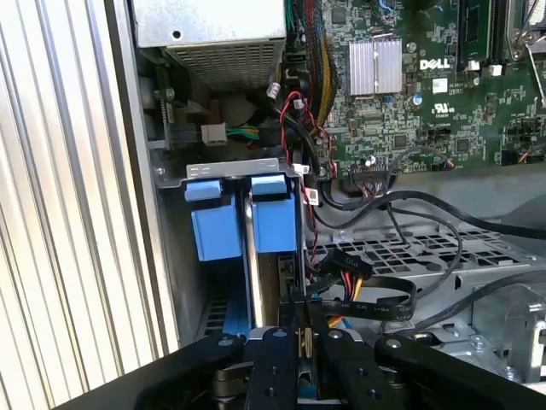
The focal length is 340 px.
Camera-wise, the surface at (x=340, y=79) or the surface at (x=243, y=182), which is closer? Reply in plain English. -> The surface at (x=243, y=182) is closer to the camera.
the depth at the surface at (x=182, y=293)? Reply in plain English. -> About 200mm.
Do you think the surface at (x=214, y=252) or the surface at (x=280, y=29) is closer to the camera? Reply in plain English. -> The surface at (x=280, y=29) is closer to the camera.
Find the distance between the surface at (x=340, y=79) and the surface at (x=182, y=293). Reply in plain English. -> I get 213mm.
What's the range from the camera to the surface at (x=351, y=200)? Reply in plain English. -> It's roughly 318mm from the lens.
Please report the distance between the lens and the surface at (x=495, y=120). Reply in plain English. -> I'd say 303mm.
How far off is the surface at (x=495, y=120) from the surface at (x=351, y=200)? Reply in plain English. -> ~147mm
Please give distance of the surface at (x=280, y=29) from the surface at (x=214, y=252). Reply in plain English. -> They're about 106mm apart.
